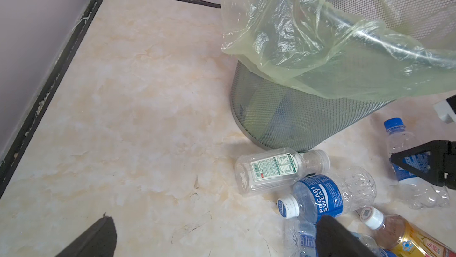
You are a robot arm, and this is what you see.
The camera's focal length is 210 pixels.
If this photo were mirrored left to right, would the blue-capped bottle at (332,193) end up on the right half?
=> no
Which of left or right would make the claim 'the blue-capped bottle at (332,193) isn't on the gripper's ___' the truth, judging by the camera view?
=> left
